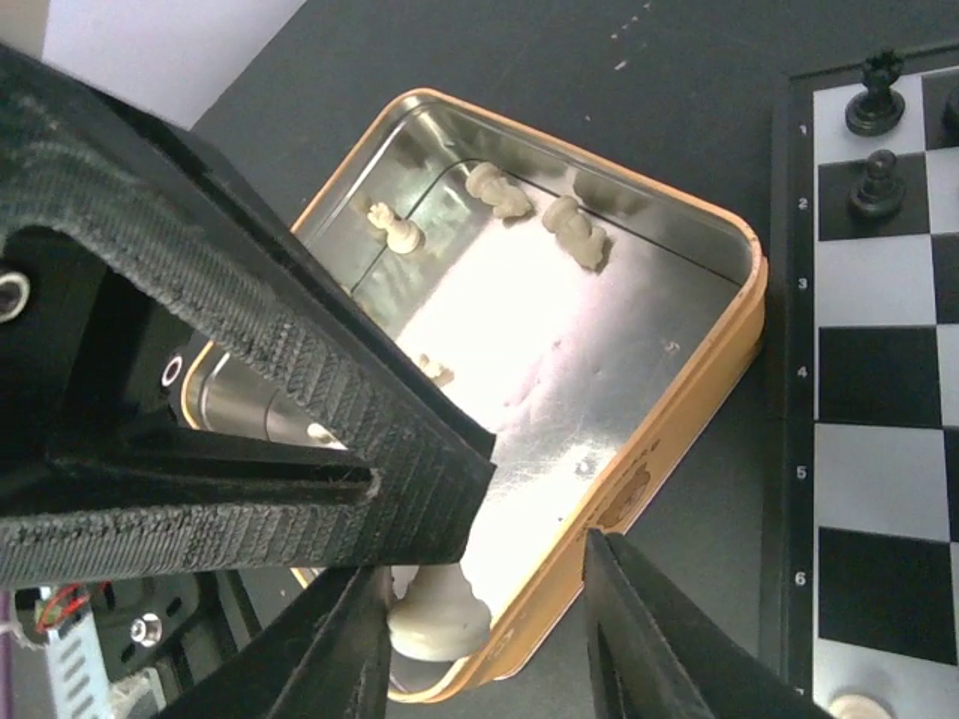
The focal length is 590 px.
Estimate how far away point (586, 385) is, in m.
0.236
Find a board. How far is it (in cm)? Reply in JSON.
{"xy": [863, 303], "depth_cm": 18.9}
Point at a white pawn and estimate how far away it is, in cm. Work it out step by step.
Location: (405, 235)
Edge pixels: (372, 205), (414, 248)
Size in the image = sqrt((414 - 372)**2 + (248 - 205)**2) = 60 px
Real size ~ 3.0 cm
Depth = focal length * real size / size in the image = 590 * 3.0 / 60 = 29.5 cm
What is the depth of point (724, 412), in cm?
21.1
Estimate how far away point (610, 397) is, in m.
0.230
